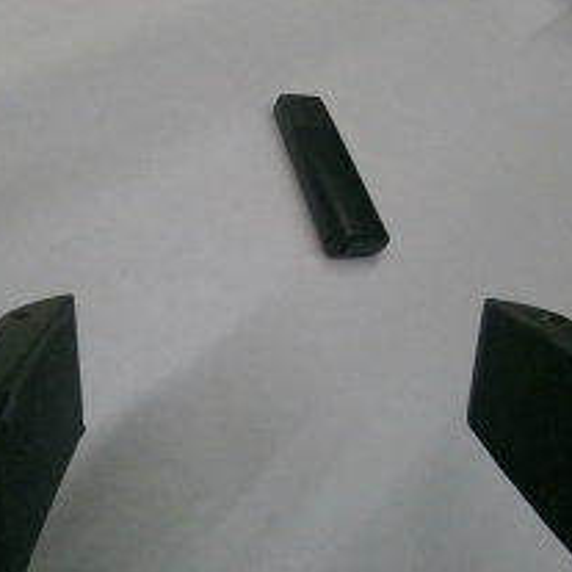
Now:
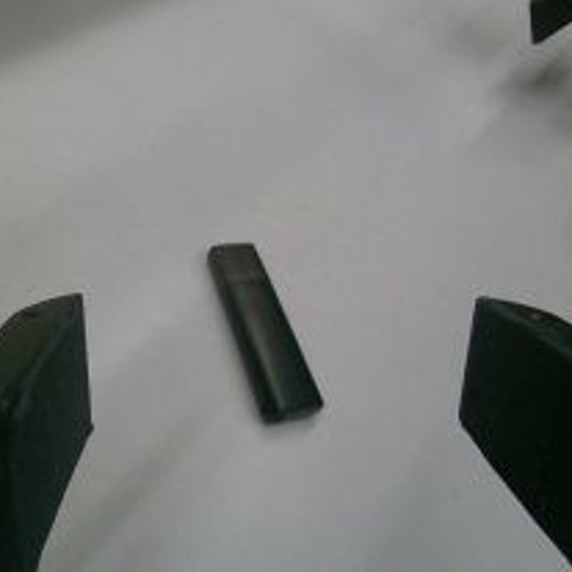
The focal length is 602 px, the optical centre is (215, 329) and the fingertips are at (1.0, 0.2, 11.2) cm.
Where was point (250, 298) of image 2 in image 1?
[316, 142]
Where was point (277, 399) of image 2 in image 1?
[343, 225]
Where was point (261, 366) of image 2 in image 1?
[326, 198]
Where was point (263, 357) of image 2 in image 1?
[329, 191]
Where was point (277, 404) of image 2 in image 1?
[343, 231]
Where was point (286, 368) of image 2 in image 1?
[351, 202]
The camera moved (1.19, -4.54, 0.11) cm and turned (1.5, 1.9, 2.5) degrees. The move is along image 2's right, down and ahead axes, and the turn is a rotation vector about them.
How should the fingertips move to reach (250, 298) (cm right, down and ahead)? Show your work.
In image 1: (316, 142)
Lens distortion: small
Without the rotation = (316, 142) rotated by (-1.5, -1.9, -2.5) degrees = (287, 156)
Disparity in y = 156 - 298 = -142 px
Pixels from centre = 156 - 329 = -173 px
Depth = (focal length * move down - pixels from centre * move ahead) / disparity = (602 * (-4.54) - (-173) * 0.11) / (-142) = (-2733.08 - (-19.03)) / (-142) = -2714.05 / (-142) = 19.1 cm
Right of the camera = (x - centre x) * depth / focal length = (250 - 215) * 19.1 / 602 = 1.1 cm
Down from the camera = (y - centre y) * depth / focal length = (298 - 329) * 19.1 / 602 = -1.0 cm
From the fingertips = (right, down, depth) - fingertips = (1.1, -1.0, 19.1) - (1.0, 0.2, 11.2) = (0.1, -1.2, 7.9) cm
Would the fingertips close on that exact spot? no
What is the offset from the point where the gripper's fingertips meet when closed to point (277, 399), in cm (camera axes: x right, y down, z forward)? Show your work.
In image 1: (343, 225)
Lens distortion: small
Without the rotation = (343, 225) rotated by (-1.5, -1.9, -2.5) degrees = (318, 237)
Disparity in y = 237 - 399 = -162 px
Pixels from centre = 237 - 329 = -92 px
Depth = (focal length * move down - pixels from centre * move ahead) / disparity = (602 * (-4.54) - (-92) * 0.11) / (-162) = (-2733.08 - (-10.12)) / (-162) = -2722.96 / (-162) = 16.8 cm
Right of the camera = (x - centre x) * depth / focal length = (277 - 215) * 16.8 / 602 = 1.7 cm
Down from the camera = (y - centre y) * depth / focal length = (399 - 329) * 16.8 / 602 = 2.0 cm
From the fingertips = (right, down, depth) - fingertips = (1.7, 2.0, 16.8) - (1.0, 0.2, 11.2) = (0.7, 1.8, 5.6) cm
Would the fingertips close on that exact spot? no
